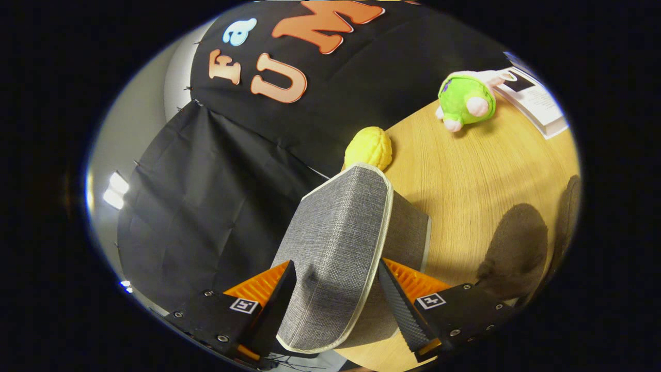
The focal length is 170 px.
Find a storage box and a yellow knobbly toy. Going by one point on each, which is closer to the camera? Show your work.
Storage box: at (407, 227), depth ≈ 20.9 cm
Yellow knobbly toy: at (367, 146), depth ≈ 42.6 cm
Comparison: 20.9 < 42.6
Closer to the camera: storage box
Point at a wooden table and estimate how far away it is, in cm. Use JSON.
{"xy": [479, 170], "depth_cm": 20.8}
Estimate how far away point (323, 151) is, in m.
0.984
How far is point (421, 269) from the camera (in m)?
0.207
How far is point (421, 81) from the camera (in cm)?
41.5
